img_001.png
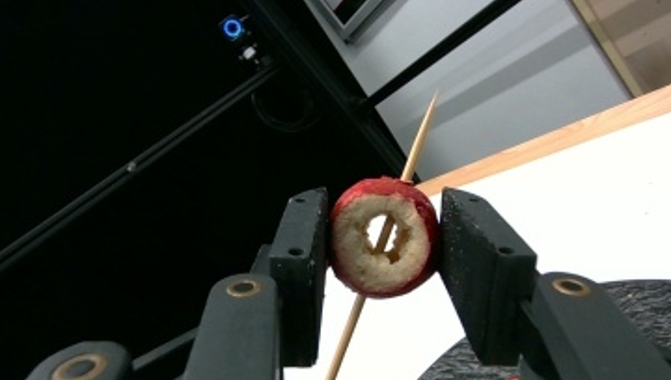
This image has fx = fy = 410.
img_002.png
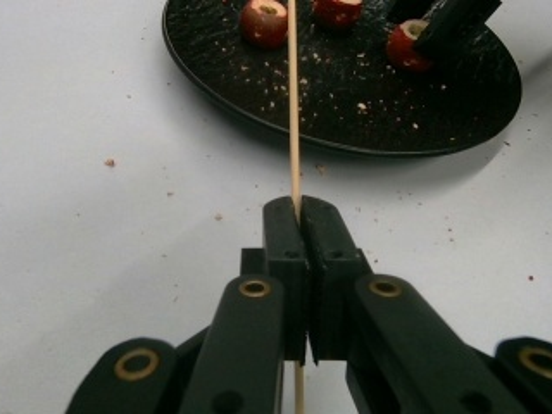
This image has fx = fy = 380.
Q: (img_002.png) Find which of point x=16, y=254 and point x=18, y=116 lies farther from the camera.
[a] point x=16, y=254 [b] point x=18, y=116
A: b
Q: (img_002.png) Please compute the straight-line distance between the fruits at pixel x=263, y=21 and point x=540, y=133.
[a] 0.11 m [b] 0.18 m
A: b
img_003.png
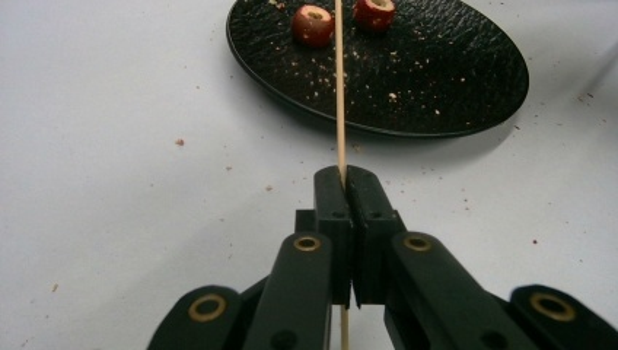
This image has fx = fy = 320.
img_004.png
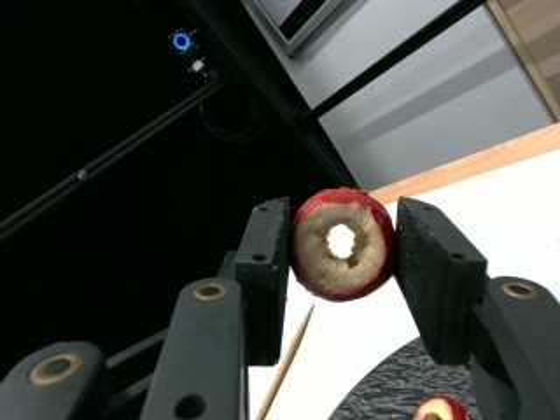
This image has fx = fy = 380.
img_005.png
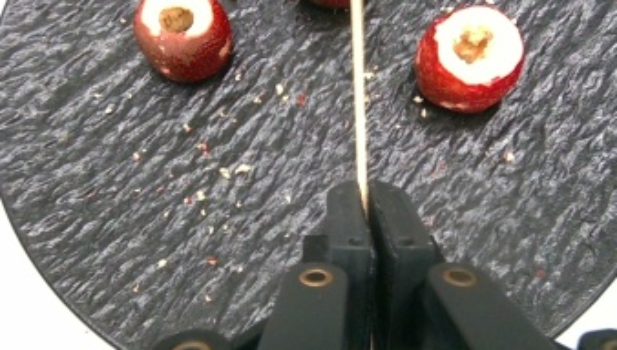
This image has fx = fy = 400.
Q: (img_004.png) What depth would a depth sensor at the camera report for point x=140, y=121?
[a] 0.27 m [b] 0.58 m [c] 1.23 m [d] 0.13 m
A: c
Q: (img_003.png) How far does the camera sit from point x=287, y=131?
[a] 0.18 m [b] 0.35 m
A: a
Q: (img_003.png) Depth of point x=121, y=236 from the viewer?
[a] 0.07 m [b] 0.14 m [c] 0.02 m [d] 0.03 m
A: b
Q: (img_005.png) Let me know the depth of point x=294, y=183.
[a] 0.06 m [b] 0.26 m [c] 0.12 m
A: c
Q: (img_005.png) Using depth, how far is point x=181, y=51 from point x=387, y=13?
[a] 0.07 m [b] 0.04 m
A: a
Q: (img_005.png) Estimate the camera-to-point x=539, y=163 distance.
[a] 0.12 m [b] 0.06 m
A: a
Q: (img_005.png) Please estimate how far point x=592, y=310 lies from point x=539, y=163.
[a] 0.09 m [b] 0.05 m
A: b
